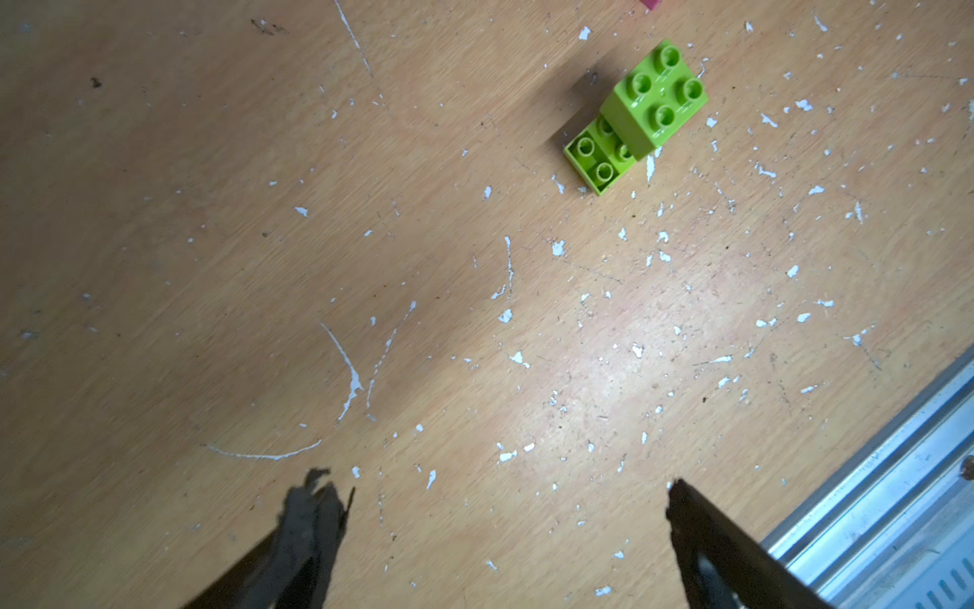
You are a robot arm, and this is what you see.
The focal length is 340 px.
the lime green lego brick located at (661,94) left/right from fingers:
7 cm to the right
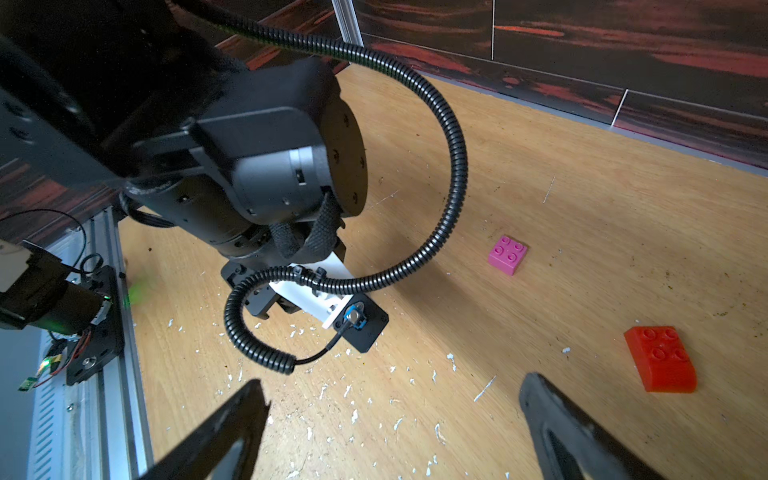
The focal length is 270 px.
the pink studded plastic brick located at (505,257) left/right from fingers:
13 cm to the right
